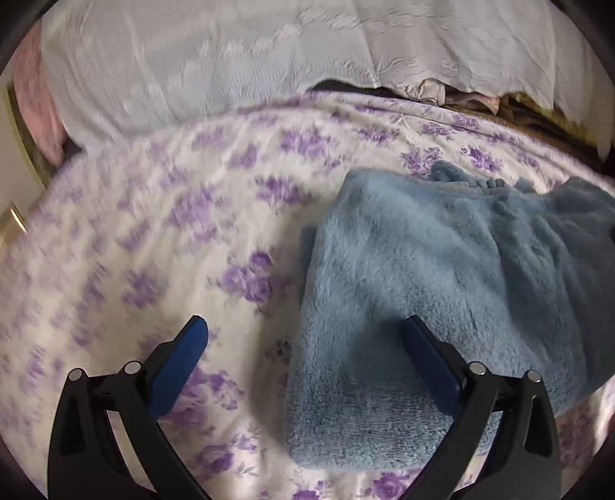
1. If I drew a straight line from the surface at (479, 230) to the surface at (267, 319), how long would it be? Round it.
16 cm.
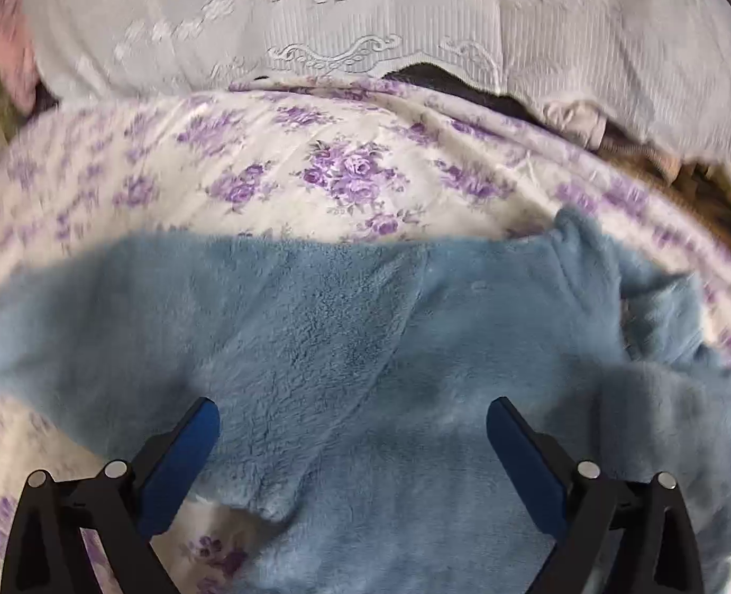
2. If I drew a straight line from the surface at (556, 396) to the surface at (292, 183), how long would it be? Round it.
20 cm.
